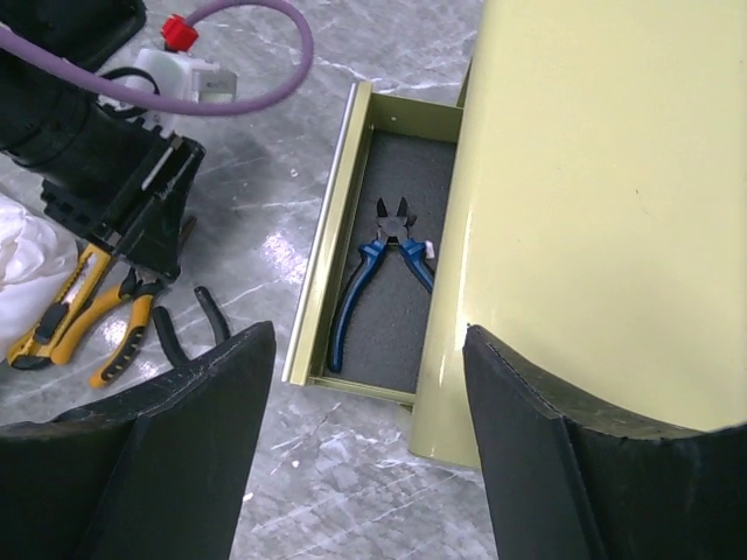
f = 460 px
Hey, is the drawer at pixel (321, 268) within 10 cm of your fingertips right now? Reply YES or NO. NO.
